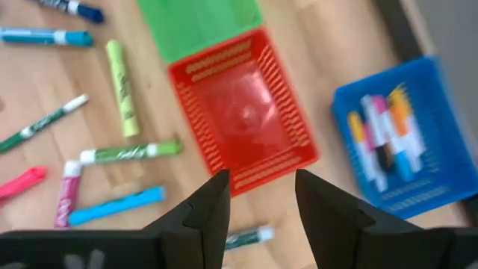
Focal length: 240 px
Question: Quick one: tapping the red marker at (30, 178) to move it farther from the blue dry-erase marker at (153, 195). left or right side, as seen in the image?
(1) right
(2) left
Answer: (1) right

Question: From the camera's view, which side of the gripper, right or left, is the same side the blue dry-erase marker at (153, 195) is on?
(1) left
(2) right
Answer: (1) left

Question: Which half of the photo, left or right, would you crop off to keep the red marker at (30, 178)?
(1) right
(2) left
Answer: (1) right

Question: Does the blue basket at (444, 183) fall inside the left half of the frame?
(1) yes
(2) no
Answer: (2) no

